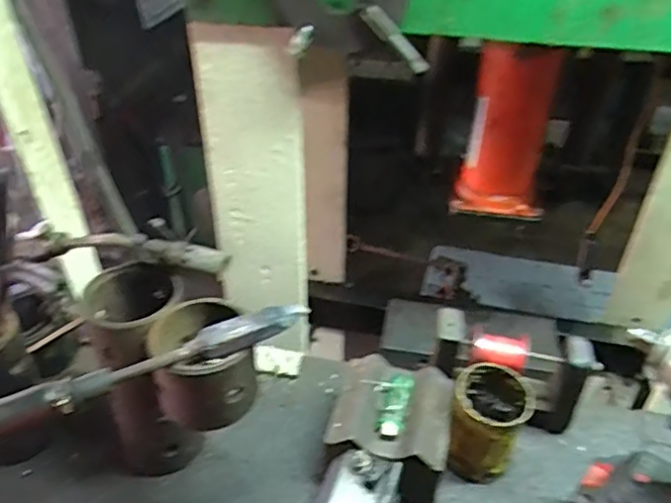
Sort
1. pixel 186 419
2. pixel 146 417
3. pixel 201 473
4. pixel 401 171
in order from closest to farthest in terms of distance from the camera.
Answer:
pixel 186 419 → pixel 146 417 → pixel 201 473 → pixel 401 171

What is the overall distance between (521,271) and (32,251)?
1.269 metres

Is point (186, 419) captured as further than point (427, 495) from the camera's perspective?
No

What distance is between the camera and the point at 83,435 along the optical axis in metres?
0.657

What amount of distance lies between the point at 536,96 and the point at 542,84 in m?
0.017

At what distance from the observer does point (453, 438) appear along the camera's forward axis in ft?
2.005

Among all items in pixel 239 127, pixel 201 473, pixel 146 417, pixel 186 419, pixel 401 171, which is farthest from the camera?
pixel 401 171

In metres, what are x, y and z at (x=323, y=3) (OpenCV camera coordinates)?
(-0.013, -0.256, 0.600)

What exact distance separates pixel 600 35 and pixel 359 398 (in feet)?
1.432

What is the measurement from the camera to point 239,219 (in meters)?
0.817

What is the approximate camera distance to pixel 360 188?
6.417 ft

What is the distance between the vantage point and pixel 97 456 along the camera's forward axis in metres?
0.644

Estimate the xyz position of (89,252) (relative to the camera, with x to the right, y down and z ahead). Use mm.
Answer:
(-289, 2, 684)

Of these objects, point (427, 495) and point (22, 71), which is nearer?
point (22, 71)

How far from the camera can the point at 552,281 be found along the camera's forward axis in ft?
5.030

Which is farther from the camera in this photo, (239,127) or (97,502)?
(239,127)

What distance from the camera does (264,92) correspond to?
683 millimetres

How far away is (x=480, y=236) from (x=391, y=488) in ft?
5.950

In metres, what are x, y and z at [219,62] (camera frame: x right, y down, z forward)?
(-0.135, -0.219, 0.675)

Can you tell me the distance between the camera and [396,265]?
2122 millimetres

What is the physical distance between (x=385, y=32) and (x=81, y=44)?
5.115 ft

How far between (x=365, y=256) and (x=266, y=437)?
56.88 inches

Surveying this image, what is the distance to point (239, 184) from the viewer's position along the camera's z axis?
78.1 centimetres
